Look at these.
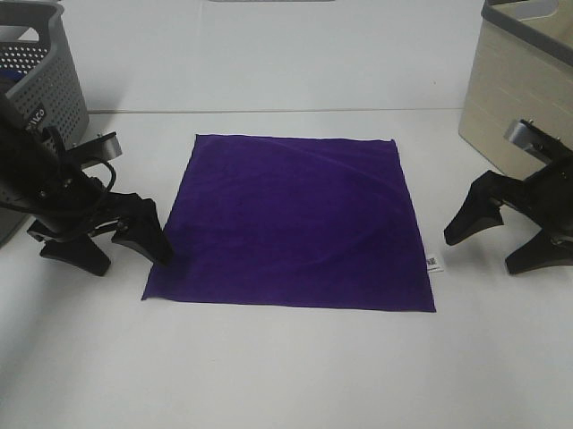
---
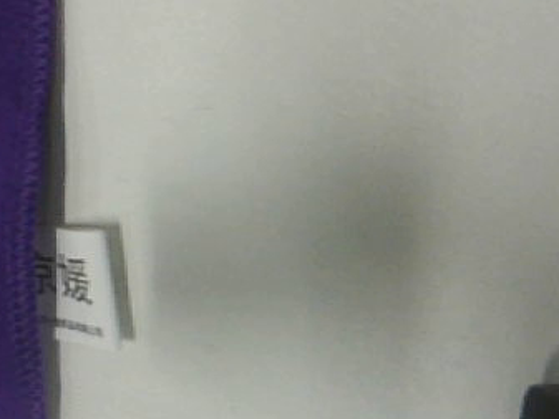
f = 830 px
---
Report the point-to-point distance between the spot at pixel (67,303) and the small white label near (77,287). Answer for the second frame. about 0.005 m
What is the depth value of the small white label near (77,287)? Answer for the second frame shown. about 0.149 m
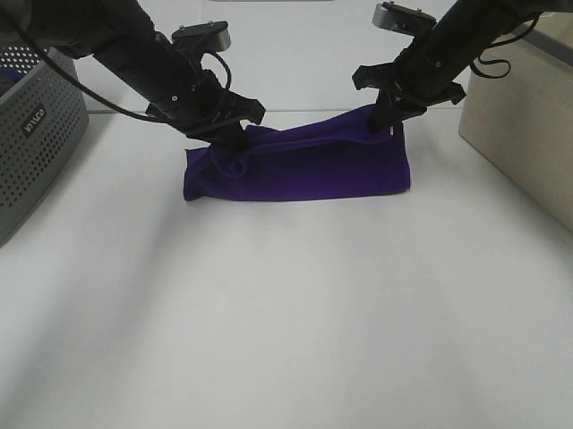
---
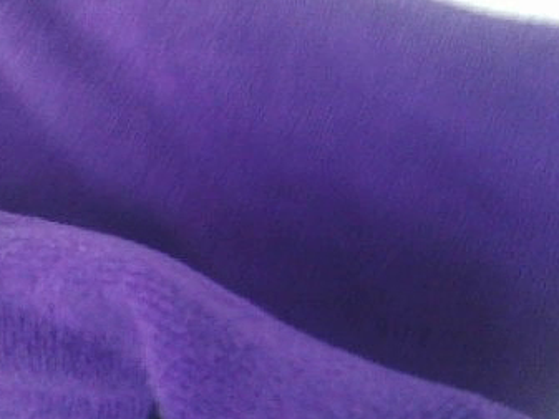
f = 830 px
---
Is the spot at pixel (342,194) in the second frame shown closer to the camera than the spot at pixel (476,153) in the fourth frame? yes
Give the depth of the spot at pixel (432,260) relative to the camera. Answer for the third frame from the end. about 0.124 m
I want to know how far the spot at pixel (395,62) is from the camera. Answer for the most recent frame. about 0.204 m
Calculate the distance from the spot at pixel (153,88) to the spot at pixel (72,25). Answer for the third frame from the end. about 0.018 m
